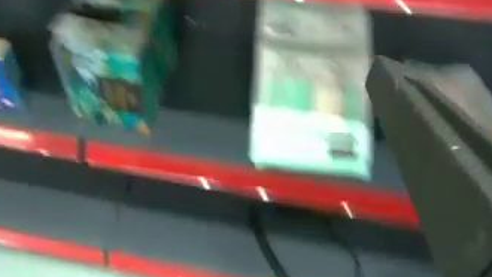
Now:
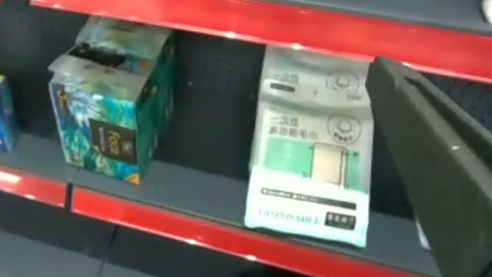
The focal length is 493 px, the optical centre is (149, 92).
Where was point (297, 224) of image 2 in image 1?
[302, 160]
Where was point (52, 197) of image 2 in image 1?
[66, 151]
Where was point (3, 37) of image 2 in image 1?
[2, 1]
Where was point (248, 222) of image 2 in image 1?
[255, 161]
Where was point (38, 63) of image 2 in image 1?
[38, 21]
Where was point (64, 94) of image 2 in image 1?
[67, 53]
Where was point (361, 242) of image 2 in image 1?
[365, 172]
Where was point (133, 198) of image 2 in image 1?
[143, 146]
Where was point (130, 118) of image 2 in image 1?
[134, 72]
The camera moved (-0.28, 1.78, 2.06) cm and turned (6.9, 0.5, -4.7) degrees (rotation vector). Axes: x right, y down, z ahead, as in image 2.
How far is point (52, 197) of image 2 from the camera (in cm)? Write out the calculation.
Same point in image 1: (66, 151)
Lens distortion: small
With the camera's turn undone = (66, 151) rotated by (-6.9, -0.5, 4.7) degrees = (53, 205)
Parallax in y = 205 - 197 = 8 px, too small to triangulate
Depth by eye: about 76.0 cm
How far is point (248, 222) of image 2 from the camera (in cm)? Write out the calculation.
Same point in image 1: (255, 161)
Lens distortion: small
With the camera's turn undone = (255, 161) rotated by (-6.9, -0.5, 4.7) degrees = (245, 231)
Parallax in y = 231 - 222 = 9 px, too small to triangulate
Depth by eye: about 69.2 cm
